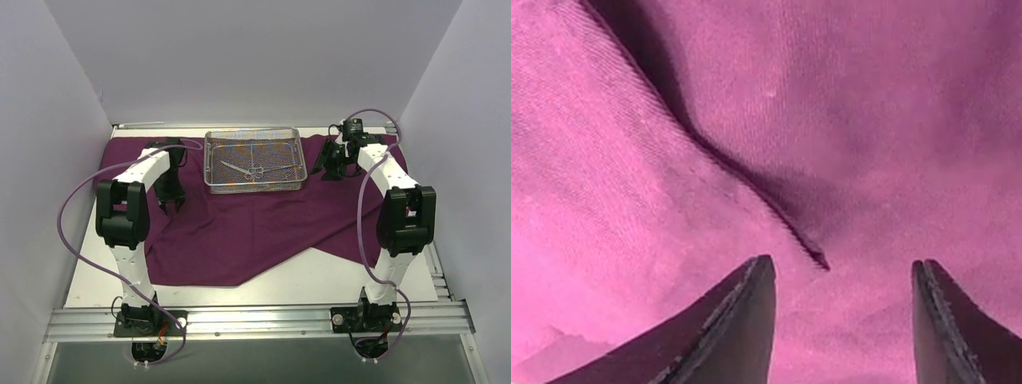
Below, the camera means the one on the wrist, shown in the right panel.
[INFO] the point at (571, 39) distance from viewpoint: 0.155 metres
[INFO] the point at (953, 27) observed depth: 0.128 metres
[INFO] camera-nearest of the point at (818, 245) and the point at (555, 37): the point at (555, 37)
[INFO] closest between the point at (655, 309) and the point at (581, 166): the point at (581, 166)
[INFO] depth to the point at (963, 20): 0.126 metres
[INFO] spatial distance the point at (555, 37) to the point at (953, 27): 0.085 metres
